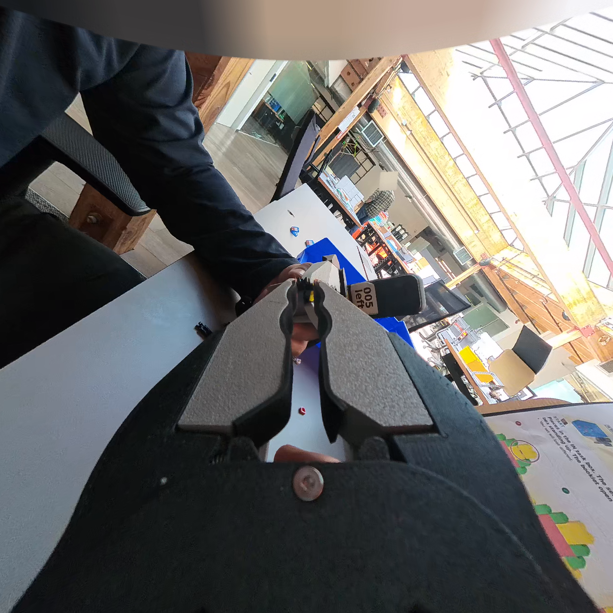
[INFO] range to the point at (275, 221) (cm): 71.1
[INFO] the point at (156, 199) distance to camera (cm): 34.4
[INFO] the point at (480, 372) range from camera (cm): 216.1
[INFO] depth reading for the point at (49, 437) (cm): 14.6
[INFO] the point at (21, 51) camera depth (cm): 17.9
[INFO] measured depth of the point at (175, 477) (cm): 5.4
